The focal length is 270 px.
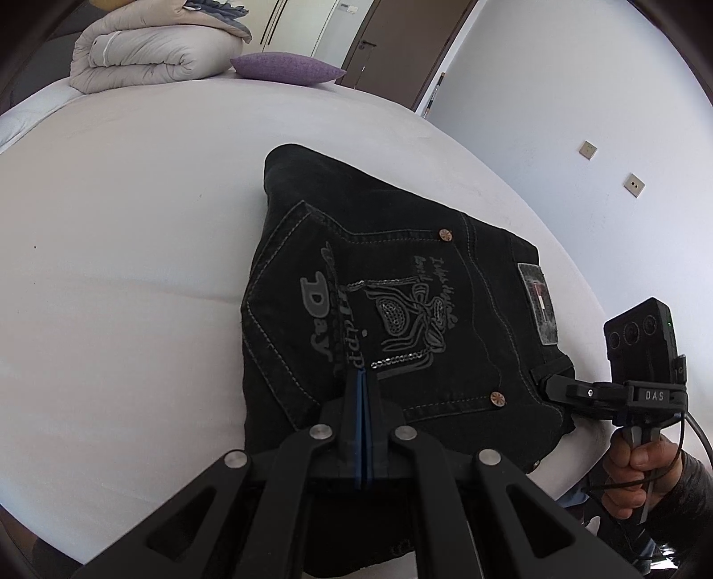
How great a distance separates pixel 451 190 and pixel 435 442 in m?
0.37

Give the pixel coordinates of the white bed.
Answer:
(111,222)

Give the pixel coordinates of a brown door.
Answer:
(401,40)

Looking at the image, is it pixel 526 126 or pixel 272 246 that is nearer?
pixel 272 246

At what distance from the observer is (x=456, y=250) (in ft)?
0.63

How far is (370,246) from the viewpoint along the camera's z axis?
17.3 centimetres

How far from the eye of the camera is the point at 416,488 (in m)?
0.06

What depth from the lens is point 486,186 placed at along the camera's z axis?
0.46 meters

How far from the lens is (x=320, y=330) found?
0.405 ft

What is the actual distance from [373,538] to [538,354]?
0.17 m

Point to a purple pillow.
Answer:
(285, 67)

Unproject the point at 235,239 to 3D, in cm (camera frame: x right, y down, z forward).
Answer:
(-7.4, -4.2, 15.3)

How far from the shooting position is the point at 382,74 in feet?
6.28

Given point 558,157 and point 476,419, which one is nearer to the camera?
point 476,419

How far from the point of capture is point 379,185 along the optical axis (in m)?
0.21

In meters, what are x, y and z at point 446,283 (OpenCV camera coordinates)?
(0.059, -0.015, 0.174)

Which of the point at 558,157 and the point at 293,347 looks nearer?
the point at 293,347

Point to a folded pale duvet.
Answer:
(147,53)

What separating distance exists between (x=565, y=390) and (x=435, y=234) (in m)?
0.16

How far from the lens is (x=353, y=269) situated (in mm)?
160

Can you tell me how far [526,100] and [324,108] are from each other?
4.979 ft
